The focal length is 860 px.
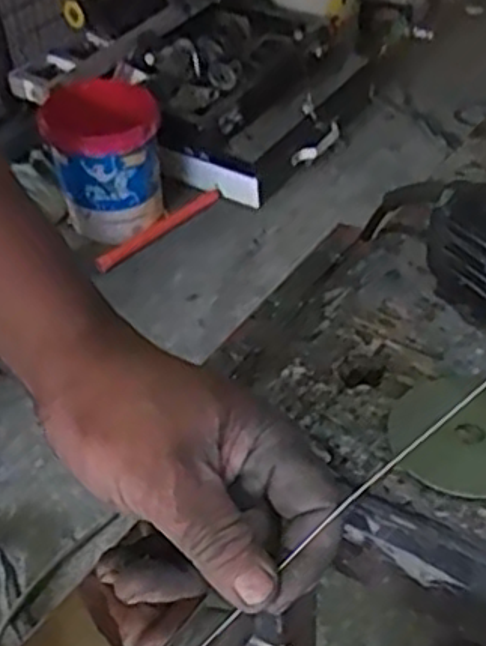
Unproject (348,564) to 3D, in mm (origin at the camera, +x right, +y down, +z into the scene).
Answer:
(57, 132, 451)

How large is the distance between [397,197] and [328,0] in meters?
1.517

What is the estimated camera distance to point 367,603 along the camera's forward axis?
111.7 centimetres

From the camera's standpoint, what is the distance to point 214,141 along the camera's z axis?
1.685 metres

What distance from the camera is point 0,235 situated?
33.5 cm

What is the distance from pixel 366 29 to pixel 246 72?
1.458 ft

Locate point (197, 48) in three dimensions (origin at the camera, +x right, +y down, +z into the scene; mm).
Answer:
(-80, -521, 1813)

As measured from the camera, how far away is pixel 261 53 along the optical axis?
1894 mm

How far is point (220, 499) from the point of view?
0.308 m

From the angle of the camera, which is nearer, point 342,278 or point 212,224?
point 342,278

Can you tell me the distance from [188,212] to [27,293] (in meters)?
1.481

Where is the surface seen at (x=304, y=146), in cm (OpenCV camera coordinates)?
(12.7, -34.0, 178.1)

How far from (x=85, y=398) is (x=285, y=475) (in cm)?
7.7

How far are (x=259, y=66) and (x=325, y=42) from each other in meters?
0.147

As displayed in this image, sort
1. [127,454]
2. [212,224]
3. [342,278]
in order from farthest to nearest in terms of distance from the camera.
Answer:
[212,224], [342,278], [127,454]

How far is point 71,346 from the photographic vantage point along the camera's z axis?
323mm

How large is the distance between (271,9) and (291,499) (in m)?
1.774

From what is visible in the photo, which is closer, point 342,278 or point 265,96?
point 342,278

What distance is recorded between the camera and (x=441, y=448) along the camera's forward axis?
41.4 cm

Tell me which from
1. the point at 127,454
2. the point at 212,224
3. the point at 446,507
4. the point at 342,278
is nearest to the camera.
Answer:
the point at 127,454

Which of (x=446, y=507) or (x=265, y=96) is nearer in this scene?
(x=446, y=507)

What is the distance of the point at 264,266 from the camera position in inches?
66.61

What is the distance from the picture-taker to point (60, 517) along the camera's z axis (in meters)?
1.262
